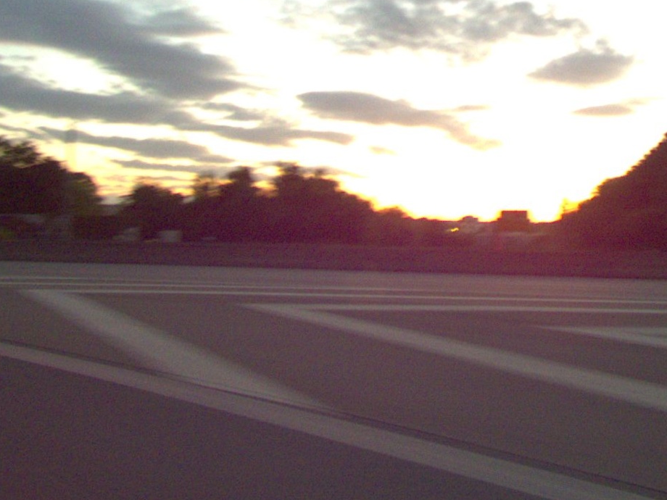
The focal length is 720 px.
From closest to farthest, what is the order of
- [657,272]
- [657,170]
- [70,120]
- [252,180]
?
[657,272]
[70,120]
[657,170]
[252,180]

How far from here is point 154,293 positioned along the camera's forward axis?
38.6 ft

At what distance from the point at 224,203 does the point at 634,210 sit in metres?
40.3

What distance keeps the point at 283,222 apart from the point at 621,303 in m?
59.1

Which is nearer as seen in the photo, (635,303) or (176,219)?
(635,303)

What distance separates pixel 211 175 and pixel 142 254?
173ft

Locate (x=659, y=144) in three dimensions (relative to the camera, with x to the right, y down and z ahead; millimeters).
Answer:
(33562, -10433, 70537)

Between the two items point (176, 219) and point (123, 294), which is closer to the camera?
point (123, 294)

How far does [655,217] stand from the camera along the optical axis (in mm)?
58925

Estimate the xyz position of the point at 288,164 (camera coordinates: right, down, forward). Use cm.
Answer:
(-456, -890, 7745)

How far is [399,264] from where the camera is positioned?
26.3 metres

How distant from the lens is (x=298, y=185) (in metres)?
77.7

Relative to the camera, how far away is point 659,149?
6934 cm

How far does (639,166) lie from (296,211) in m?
34.7

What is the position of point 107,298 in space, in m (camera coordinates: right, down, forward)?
(-3.28, 0.66, 11.29)

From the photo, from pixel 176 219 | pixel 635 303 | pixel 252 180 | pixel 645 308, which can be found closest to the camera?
pixel 645 308

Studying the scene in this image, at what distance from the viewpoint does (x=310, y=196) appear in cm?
7162

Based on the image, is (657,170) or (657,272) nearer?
(657,272)

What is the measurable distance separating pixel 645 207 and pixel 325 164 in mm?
34873

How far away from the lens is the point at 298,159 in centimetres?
7715

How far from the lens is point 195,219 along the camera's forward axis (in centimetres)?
7406

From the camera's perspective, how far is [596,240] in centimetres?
6734

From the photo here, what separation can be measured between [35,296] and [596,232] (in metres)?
64.1
